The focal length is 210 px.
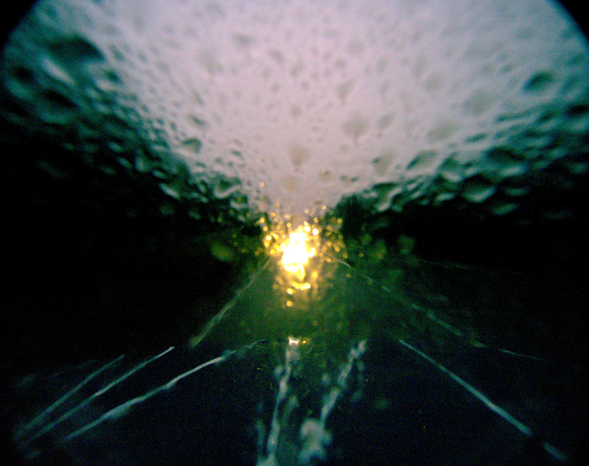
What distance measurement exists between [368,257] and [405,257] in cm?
217

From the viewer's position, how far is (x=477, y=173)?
19918mm

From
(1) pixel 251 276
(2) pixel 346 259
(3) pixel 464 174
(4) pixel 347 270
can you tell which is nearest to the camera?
(1) pixel 251 276

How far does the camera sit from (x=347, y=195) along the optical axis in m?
54.7

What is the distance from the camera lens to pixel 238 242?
19757 mm

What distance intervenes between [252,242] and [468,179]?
22.1 metres

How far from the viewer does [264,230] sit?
148 feet

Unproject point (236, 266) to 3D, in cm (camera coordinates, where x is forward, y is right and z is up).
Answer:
(1061, -304, -157)

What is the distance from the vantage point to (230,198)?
39.1m

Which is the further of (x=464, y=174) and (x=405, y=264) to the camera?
(x=464, y=174)

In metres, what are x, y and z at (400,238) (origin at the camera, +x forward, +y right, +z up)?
(29.17, 14.72, -0.40)

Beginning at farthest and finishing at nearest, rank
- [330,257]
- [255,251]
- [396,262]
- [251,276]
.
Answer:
[255,251] → [330,257] → [396,262] → [251,276]

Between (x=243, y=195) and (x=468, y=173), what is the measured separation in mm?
32787

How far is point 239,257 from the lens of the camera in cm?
1326

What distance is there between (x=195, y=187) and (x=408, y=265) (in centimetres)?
2724

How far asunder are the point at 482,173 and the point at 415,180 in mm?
9726

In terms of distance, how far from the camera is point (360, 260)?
11.7 metres

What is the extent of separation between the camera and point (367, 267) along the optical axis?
9316 millimetres

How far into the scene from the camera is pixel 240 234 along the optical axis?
26411mm

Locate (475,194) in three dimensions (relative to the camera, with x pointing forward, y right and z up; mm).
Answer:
(22581, 19650, 4399)

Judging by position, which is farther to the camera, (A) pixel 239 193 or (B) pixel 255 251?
(A) pixel 239 193

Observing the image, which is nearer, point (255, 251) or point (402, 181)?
point (255, 251)

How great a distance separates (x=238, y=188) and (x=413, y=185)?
28753mm
